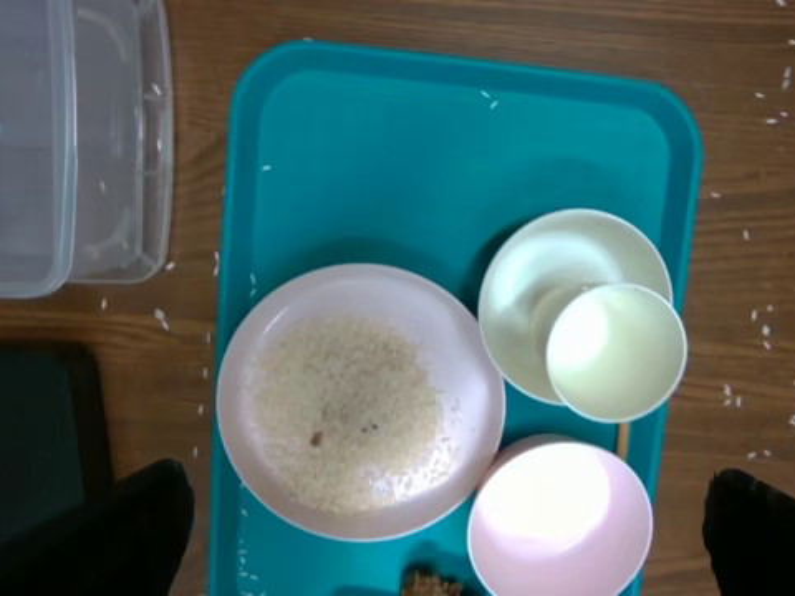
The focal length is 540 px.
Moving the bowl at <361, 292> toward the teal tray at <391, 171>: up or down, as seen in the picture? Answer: Up.
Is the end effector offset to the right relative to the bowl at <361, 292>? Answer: Yes.
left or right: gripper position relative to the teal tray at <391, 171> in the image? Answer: Right.
